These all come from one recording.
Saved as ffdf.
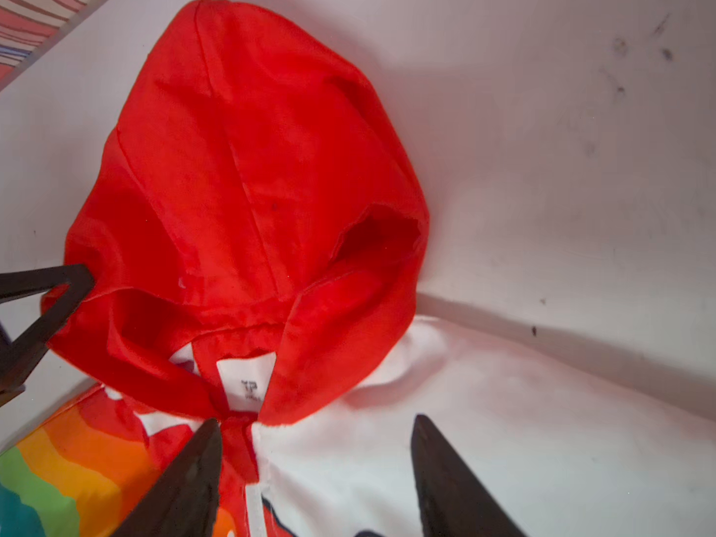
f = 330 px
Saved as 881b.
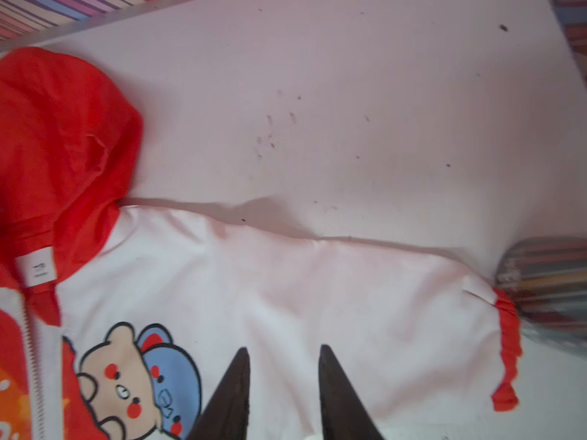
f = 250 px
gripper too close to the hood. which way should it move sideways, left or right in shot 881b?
right
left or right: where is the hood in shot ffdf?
left
